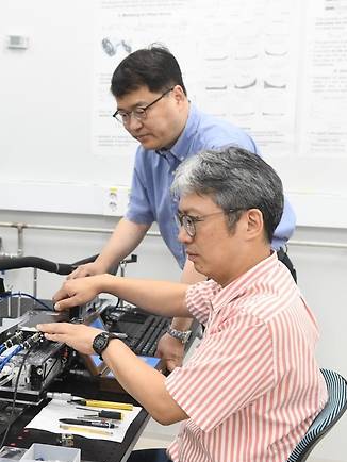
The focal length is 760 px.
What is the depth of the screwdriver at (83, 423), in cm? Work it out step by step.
Opposite edges: (58, 419), (115, 425)
True size parallel to the image plane ≈ 12.9 cm
Apparent size = √((115 − 58)² + (425 − 419)²) = 57 px
Distance = focal length × true size ÷ apparent size = 760 × 12.9 ÷ 57 = 172.0 cm
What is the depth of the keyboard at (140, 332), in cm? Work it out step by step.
Opposite edges: (111, 328), (156, 349)
True size parallel to the image plane ≈ 16.1 cm
Apparent size = √((156 − 111)² + (349 − 328)²) = 50 px
Distance = focal length × true size ÷ apparent size = 760 × 16.1 ÷ 50 = 244.7 cm
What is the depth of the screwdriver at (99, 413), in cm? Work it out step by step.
Opposite edges: (77, 409), (121, 413)
True size parallel to the image plane ≈ 10.4 cm
Apparent size = √((121 − 77)² + (413 − 409)²) = 44 px
Distance = focal length × true size ÷ apparent size = 760 × 10.4 ÷ 44 = 179.6 cm
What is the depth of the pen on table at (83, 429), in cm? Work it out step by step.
Opposite edges: (59, 426), (113, 433)
True size parallel to the image plane ≈ 12.3 cm
Apparent size = √((113 − 59)² + (433 − 426)²) = 54 px
Distance = focal length × true size ÷ apparent size = 760 × 12.3 ÷ 54 = 173.1 cm
